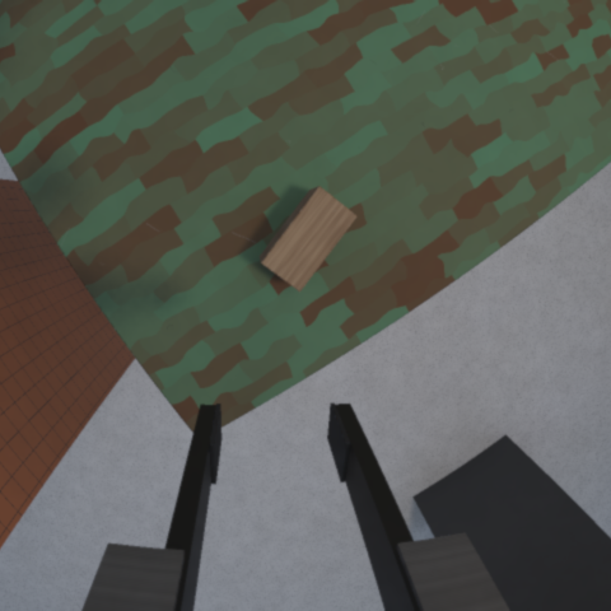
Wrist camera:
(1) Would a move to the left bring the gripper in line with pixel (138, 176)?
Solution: Yes
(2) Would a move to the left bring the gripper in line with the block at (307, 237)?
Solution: No
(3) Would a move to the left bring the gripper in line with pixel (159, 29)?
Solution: Yes
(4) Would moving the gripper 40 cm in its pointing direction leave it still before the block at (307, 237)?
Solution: No
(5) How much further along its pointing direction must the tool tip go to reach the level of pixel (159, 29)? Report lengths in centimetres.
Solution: 21.6 cm
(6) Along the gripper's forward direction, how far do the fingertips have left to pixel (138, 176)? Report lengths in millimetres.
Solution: 214 mm
